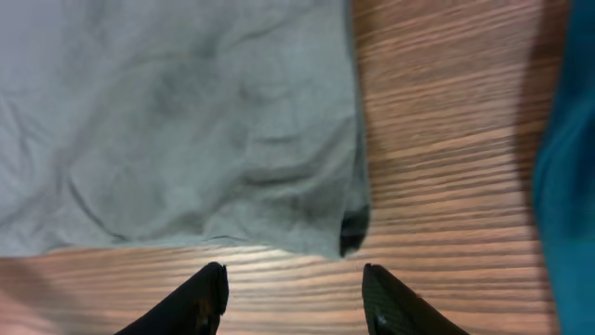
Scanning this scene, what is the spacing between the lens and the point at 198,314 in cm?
7.2

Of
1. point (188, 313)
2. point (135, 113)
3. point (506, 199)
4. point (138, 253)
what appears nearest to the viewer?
point (188, 313)

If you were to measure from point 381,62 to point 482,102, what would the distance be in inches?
1.71

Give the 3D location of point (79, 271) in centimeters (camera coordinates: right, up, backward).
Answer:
(-20.6, -10.0, -28.6)

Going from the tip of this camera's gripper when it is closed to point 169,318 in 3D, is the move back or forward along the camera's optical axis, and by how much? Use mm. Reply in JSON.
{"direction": "back", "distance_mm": 36}

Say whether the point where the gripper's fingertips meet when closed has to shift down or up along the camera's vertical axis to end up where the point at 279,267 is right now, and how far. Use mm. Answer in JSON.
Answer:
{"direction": "down", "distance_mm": 32}

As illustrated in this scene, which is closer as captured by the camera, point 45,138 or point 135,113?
point 135,113

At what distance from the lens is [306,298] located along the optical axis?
20.4cm

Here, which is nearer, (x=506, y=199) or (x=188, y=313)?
(x=188, y=313)

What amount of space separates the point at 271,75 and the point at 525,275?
15.9cm

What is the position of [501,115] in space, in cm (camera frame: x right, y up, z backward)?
(8.4, 2.0, -12.1)

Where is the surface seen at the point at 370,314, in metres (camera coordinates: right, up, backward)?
(0.022, -0.043, -0.088)

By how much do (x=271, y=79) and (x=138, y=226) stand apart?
0.16m

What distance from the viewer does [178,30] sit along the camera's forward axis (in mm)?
149

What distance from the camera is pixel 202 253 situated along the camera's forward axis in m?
0.22

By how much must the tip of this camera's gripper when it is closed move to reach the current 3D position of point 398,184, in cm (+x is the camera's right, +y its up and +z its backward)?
(5.1, 2.6, -5.3)

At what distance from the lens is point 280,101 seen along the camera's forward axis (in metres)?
0.15

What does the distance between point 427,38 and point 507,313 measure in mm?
150

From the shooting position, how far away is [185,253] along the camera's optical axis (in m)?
0.22

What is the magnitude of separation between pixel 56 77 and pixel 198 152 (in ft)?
0.34

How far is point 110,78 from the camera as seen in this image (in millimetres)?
175

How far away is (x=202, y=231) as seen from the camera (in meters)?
0.20

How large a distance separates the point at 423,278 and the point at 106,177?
21.8cm

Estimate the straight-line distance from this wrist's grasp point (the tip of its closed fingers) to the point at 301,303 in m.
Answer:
0.13

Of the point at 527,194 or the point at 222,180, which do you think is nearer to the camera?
the point at 527,194

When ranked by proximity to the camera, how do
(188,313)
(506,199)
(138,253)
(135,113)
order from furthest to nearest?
(138,253) > (135,113) > (506,199) > (188,313)

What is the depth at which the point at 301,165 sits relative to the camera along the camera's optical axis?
15.9cm
